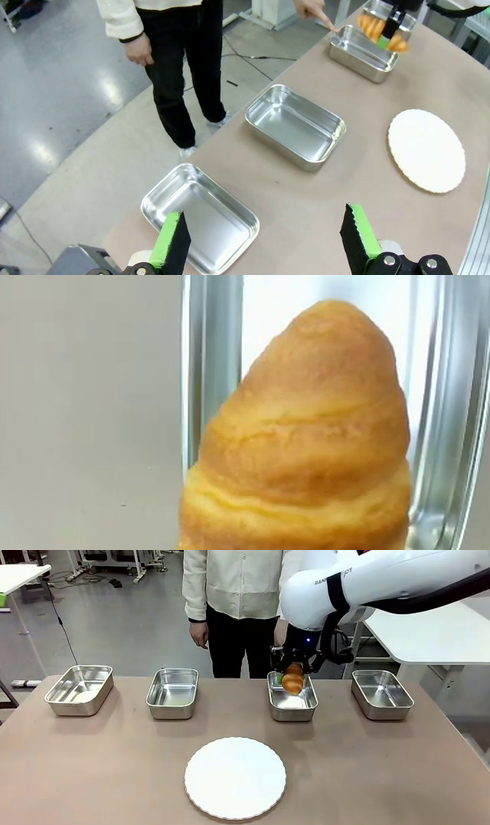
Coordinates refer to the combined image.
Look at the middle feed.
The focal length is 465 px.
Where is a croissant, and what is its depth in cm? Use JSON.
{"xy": [297, 515], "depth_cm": 9.4}
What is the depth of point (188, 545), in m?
0.106
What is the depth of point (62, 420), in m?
0.264
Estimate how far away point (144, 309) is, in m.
0.238
